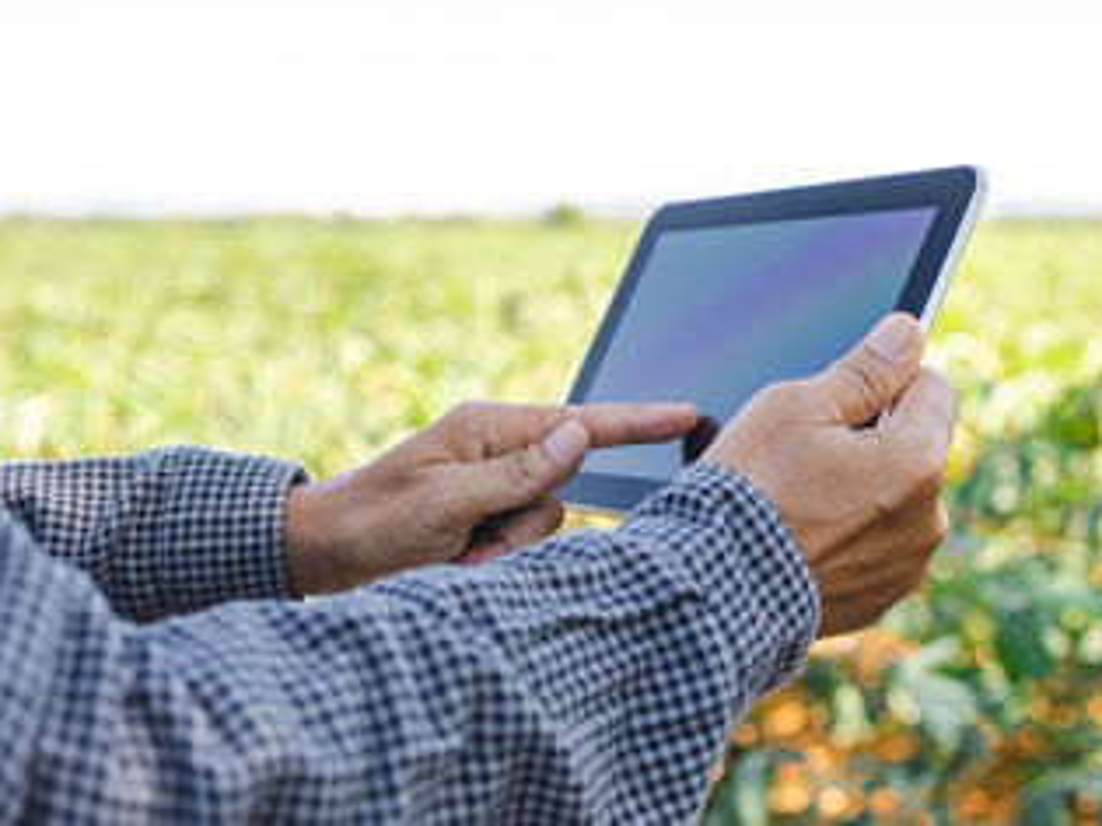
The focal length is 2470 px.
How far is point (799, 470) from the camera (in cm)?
90.1
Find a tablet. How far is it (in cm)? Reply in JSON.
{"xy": [760, 302], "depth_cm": 110.2}
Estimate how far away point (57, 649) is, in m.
0.776
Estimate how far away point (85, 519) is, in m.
1.070
